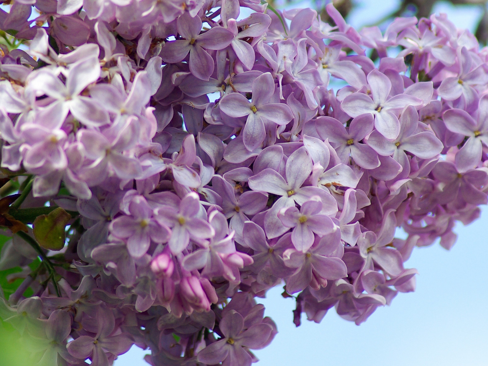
> How far is pixel <11, 6> away from the thin flower stem at <41, 257> (millimetres)?
68 mm.
> What's the depth to the thin flower stem at <41, 257> (millimetres)?
257 mm.
> Need to know if pixel <448, 171> is further from the camera than pixel <11, 6>. (Y/N)
Y.
